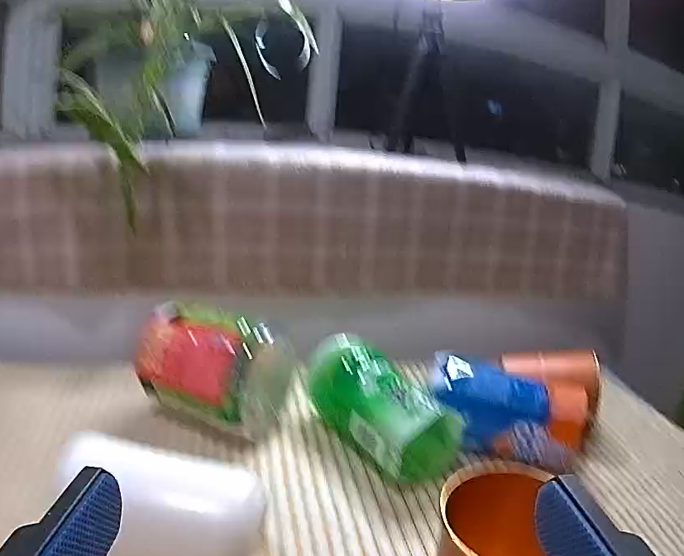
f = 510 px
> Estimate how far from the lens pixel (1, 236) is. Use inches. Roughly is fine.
Around 16 inches.
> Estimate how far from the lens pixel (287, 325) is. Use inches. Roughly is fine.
Around 20 inches.
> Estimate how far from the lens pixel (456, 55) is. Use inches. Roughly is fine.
Around 49 inches.
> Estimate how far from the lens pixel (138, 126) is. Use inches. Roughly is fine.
Around 16 inches.
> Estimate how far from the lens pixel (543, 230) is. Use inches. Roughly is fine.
Around 22 inches.
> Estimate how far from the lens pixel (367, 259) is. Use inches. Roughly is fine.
Around 20 inches.
